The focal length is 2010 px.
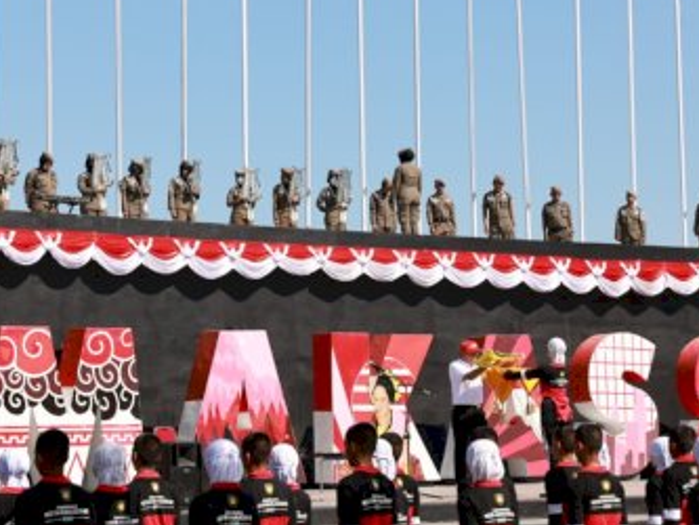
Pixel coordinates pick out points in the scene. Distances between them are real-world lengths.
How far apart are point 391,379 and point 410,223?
23.6 ft

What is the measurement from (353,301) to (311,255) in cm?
116

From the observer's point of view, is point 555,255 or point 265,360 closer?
point 265,360

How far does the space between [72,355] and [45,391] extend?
1.85 feet

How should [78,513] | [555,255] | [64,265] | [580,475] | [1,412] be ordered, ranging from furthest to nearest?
[555,255], [64,265], [1,412], [580,475], [78,513]

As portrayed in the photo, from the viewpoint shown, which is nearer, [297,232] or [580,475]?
[580,475]

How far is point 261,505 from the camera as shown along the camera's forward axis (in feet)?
45.6

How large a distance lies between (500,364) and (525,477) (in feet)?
5.76

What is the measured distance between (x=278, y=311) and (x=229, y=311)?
31.1 inches

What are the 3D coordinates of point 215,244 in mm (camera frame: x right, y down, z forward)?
(-1890, -250, 28267)

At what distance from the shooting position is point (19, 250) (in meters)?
26.5

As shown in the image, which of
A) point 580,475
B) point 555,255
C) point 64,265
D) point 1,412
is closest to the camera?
point 580,475

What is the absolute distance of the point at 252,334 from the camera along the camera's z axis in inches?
972

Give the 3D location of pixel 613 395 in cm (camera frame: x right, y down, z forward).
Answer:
(374, 188, 2867)

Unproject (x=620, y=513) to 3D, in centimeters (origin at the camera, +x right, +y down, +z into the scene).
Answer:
(212, 196, 1588)

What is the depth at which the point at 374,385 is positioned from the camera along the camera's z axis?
25298mm

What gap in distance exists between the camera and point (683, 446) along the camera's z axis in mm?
16825

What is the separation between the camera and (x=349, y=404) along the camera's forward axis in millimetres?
25387

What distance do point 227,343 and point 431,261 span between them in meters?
6.54

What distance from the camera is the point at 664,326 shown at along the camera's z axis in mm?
33155

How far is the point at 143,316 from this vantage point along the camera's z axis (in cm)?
2794

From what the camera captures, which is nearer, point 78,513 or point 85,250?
point 78,513

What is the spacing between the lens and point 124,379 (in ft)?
78.7
